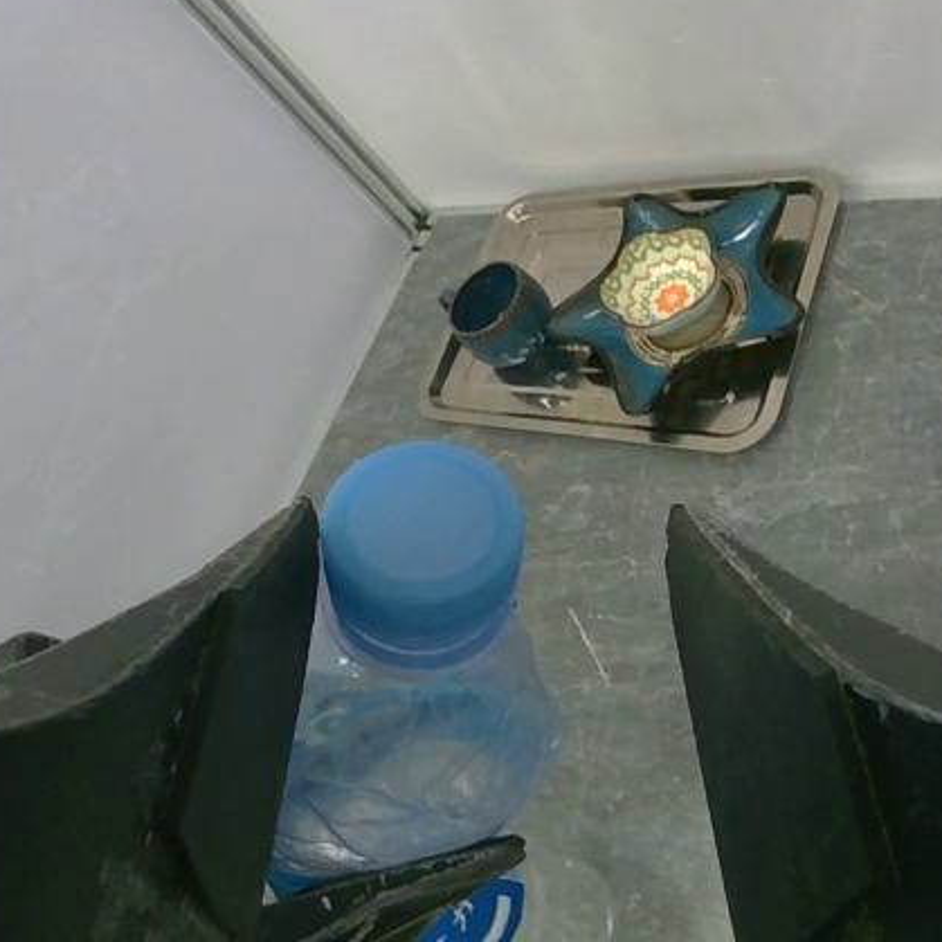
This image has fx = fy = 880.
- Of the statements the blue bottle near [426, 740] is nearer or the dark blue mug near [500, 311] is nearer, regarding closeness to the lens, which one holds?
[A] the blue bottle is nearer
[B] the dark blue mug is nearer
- A
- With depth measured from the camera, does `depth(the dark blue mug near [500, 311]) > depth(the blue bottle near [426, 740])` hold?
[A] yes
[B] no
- A
